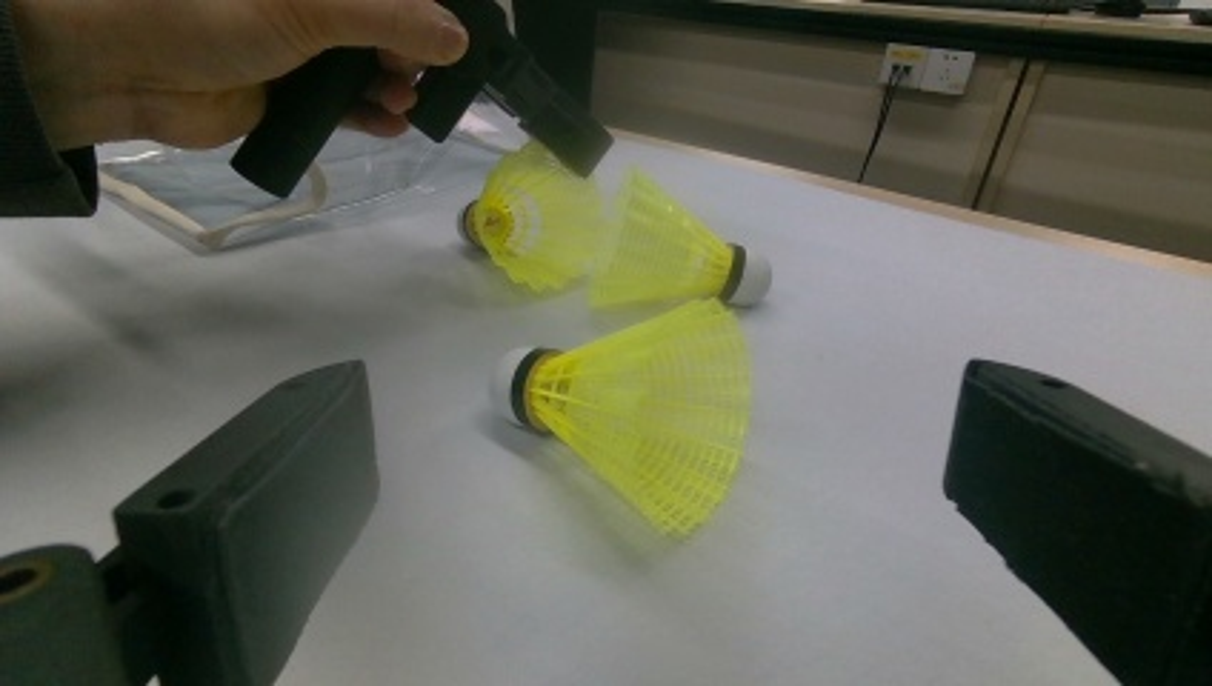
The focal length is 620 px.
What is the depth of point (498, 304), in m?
0.285
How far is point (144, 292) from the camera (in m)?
0.281
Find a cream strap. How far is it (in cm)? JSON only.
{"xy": [170, 212], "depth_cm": 33.6}
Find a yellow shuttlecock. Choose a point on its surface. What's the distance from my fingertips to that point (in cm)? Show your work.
Where the fingertips would meet: pixel (654, 378), depth ≈ 11.2 cm
Yellow shuttlecock: pixel (661, 404), depth ≈ 19.6 cm
Forward = object depth - fingertip depth = 19.6 - 11.2 = 8.4 cm
Right of the fingertips ≈ 0.9 cm
Down from the fingertips ≈ 1.3 cm
Straight-line distance = sqrt(forward^2 + right^2 + down^2) = sqrt(8.4^2 + 0.9^2 + 1.3^2) = 8.5 cm
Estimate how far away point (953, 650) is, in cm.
14.8
